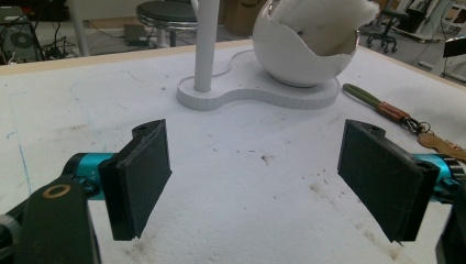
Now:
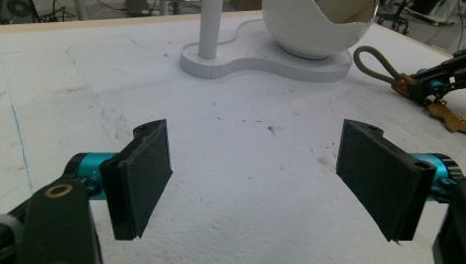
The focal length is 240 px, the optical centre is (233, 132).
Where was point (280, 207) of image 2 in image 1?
[274, 236]
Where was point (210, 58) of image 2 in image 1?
[205, 91]
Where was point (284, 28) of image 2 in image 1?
[273, 60]
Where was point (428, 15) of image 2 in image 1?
[414, 34]
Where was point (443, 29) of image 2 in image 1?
[430, 45]
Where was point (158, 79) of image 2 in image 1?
[157, 113]
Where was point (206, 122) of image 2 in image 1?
[202, 154]
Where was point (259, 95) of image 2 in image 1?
[253, 124]
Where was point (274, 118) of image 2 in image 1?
[267, 147]
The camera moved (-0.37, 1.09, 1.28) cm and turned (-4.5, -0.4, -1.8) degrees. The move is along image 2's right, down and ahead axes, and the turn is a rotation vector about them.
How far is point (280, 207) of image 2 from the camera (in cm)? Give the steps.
Match in image 1: (274, 236)
Lens distortion: small
With the camera's turn undone = (274, 236) rotated by (4.5, 0.4, 1.8) degrees = (272, 216)
Shift in y = 216 − 207 = 9 px, too small to triangulate
Depth ≈ 16.0 cm
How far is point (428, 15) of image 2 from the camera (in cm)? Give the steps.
Match in image 1: (414, 34)
Lens distortion: small
With the camera's turn undone = (414, 34) rotated by (4.5, 0.4, 1.8) degrees = (427, 17)
Shift in y = 17 − 15 = 2 px, too small to triangulate
Depth ≈ 332.3 cm
